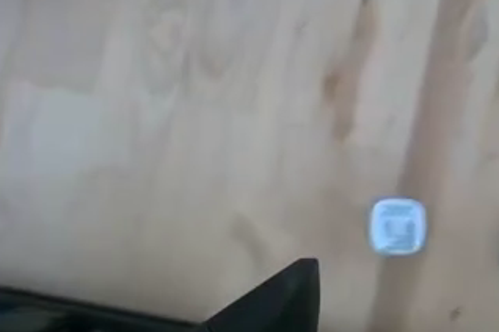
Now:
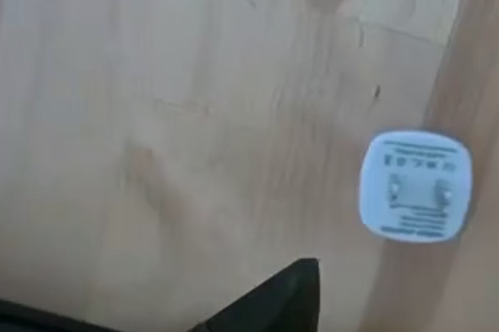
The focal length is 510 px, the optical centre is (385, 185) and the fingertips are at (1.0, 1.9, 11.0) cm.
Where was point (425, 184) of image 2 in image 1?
[402, 224]
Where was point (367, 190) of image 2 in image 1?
[375, 228]
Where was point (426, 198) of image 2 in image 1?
[403, 231]
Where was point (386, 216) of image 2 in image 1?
[384, 242]
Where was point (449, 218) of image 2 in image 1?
[416, 240]
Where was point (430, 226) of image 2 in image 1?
[407, 245]
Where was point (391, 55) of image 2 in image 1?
[376, 161]
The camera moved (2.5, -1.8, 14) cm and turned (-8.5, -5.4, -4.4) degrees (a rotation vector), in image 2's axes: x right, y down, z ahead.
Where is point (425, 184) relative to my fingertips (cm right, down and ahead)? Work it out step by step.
Same point in image 1: (402, 224)
Lens distortion: small
With the camera's turn undone = (402, 224) rotated by (8.5, 5.4, 4.4) degrees = (450, 151)
Parallax in y = 151 - 184 = -33 px
Pixels from centre = 151 - 185 = -34 px
Depth = (focal length * move down - pixels from centre * move ahead) / parallax = (510 * (-1.8) - (-34) * 14) / (-33) = (-918 - (-476)) / (-33) = -442 / (-33) = 13.4 cm
Right of the camera = (x - centre x) * depth / focal length = (425 - 385) * 13.4 / 510 = 1.1 cm
Down from the camera = (y - centre y) * depth / focal length = (184 - 185) * 13.4 / 510 = 0.0 cm
From the fingertips = (right, down, depth) - fingertips = (1.1, 0.0, 13.4) - (1.0, 1.9, 11.0) = (0.1, -1.9, 2.4) cm
Is that point where the fingertips would close? no
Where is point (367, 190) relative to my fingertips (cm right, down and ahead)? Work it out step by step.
Same point in image 1: (375, 228)
Lens distortion: small
With the camera's turn undone = (375, 228) rotated by (8.5, 5.4, 4.4) degrees = (423, 153)
Parallax in x = 423 - 367 = 56 px
Pixels from centre = 423 - 385 = 38 px
Depth = (focal length * move right - pixels from centre * move ahead) / parallax = (510 * 2.5 - 38 * 14) / 56 = (1275 - 532) / 56 = 743 / 56 = 13.3 cm
Right of the camera = (x - centre x) * depth / focal length = (367 - 385) * 13.3 / 510 = -0.5 cm
Down from the camera = (y - centre y) * depth / focal length = (190 - 185) * 13.3 / 510 = 0.1 cm
From the fingertips = (right, down, depth) - fingertips = (-0.5, 0.1, 13.3) - (1.0, 1.9, 11.0) = (-1.5, -1.8, 2.3) cm
Is that point where the fingertips would close? no
